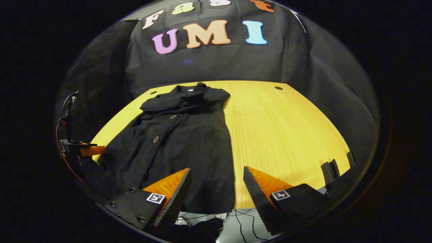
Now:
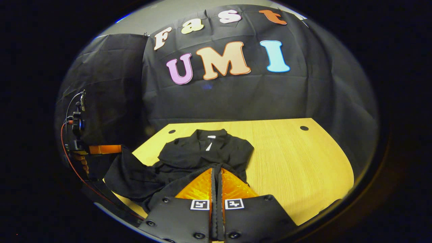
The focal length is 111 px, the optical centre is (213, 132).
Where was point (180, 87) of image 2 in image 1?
[163, 57]
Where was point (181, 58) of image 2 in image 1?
[167, 32]
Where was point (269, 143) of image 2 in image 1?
[244, 93]
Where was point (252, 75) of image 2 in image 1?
[232, 45]
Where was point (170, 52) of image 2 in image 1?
[158, 29]
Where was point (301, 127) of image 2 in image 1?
[275, 87]
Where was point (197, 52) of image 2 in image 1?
[183, 27]
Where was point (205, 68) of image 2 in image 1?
[189, 39]
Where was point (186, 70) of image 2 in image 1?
[171, 42]
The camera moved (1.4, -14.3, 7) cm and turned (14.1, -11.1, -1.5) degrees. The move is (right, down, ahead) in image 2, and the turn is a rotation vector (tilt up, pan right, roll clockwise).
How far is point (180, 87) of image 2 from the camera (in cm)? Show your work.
Match in image 1: (163, 57)
Lens distortion: too large to triangulate
Depth ≈ 89.7 cm
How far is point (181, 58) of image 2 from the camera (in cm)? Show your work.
Match in image 1: (167, 32)
Lens distortion: too large to triangulate
Depth ≈ 74.2 cm
